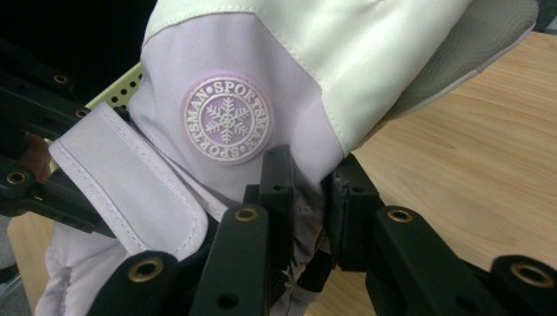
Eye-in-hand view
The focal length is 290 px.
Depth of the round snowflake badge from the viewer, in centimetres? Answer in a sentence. That's 8.2 cm.
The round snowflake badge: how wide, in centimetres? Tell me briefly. 2.5 cm wide.
